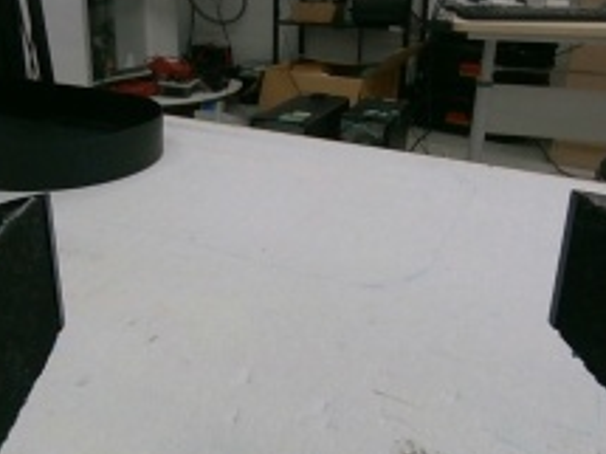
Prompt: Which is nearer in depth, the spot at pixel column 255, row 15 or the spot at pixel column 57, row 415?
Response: the spot at pixel column 57, row 415

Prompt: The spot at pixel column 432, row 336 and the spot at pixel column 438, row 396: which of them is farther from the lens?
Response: It's the spot at pixel column 432, row 336.

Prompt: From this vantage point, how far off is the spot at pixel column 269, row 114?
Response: It's about 1.74 meters away.

